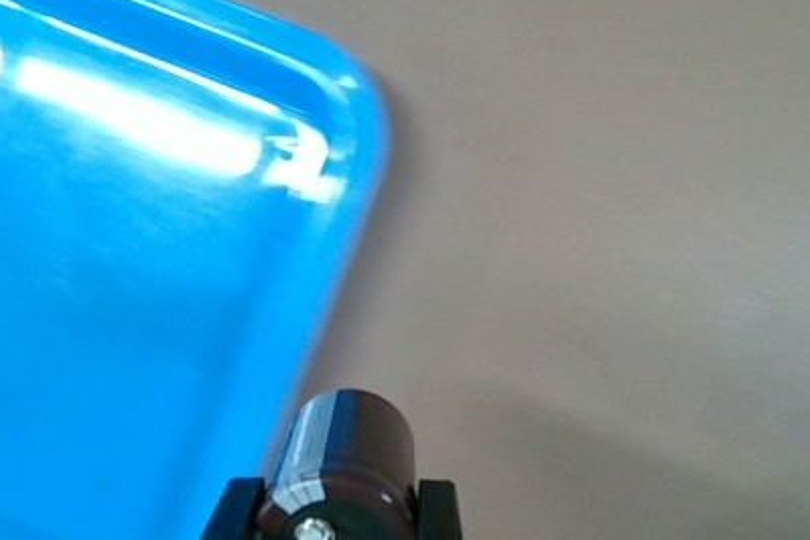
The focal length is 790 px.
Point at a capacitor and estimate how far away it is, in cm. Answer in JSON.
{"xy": [340, 508], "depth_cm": 13.5}
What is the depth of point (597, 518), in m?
0.299
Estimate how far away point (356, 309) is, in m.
0.299
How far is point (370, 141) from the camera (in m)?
0.275
